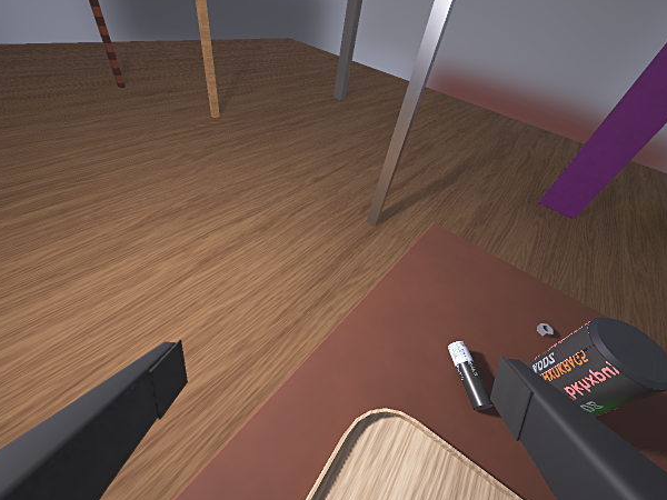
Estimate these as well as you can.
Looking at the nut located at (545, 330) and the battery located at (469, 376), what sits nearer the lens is the battery.
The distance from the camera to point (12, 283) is 1016 millimeters.
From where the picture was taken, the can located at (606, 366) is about 236 millimeters away.
